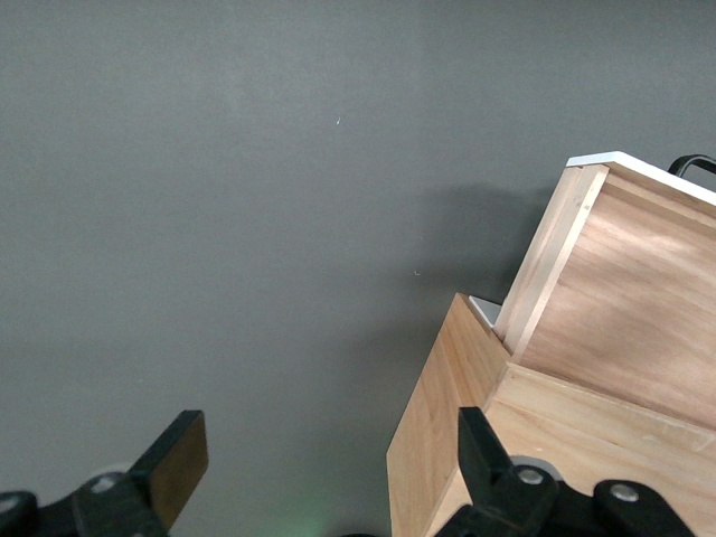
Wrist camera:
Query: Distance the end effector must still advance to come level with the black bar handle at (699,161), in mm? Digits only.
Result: 222
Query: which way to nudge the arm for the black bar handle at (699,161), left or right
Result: right
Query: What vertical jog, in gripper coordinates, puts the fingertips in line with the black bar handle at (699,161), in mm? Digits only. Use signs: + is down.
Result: -140
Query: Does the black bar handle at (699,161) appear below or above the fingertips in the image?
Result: above
